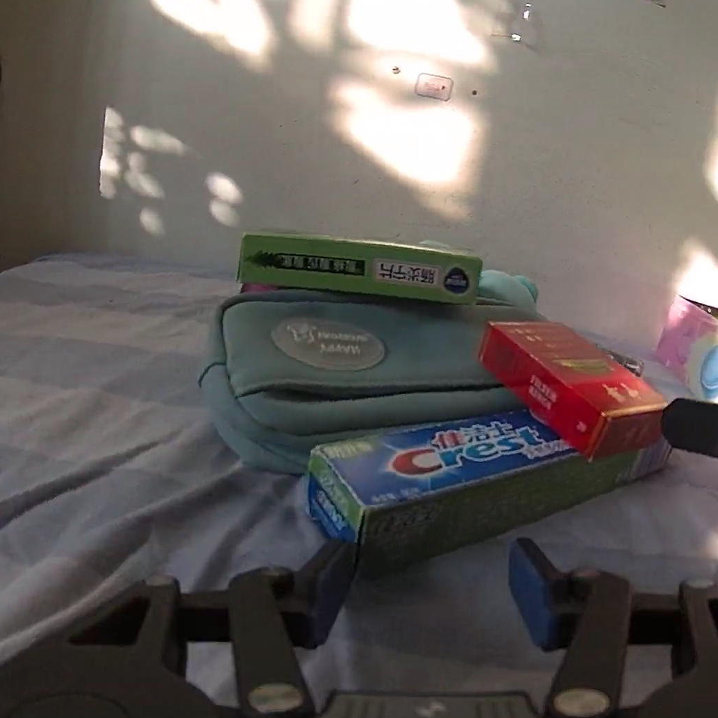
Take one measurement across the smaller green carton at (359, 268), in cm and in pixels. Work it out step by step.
Real size ≈ 2.7 cm
Edges: (357, 293), (362, 240)
Apparent size = √((362 − 357)² + (293 − 240)²) = 53 px
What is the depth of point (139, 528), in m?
0.166
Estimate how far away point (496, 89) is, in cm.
42.4
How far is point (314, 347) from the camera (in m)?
0.225
